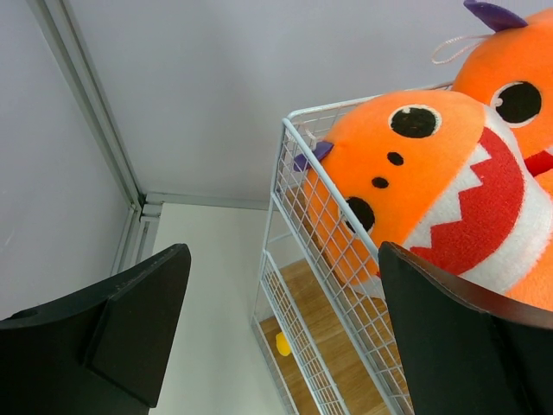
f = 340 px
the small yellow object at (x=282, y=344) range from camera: 501 mm
